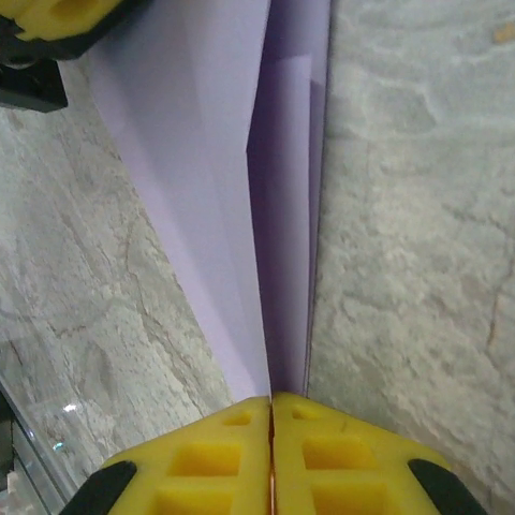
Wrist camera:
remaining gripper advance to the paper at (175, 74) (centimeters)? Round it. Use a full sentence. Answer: Measured along the approach axis, the fingertips are short of the paper at (175, 74) by 5 centimeters.
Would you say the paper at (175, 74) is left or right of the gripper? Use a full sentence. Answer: The side of the gripper that the paper at (175, 74) is on is the left.
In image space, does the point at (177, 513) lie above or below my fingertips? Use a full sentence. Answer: In the image, the point at (177, 513) is below the fingertips.
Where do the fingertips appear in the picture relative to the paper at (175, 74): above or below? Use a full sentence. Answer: In the picture, the fingertips are below the paper at (175, 74).
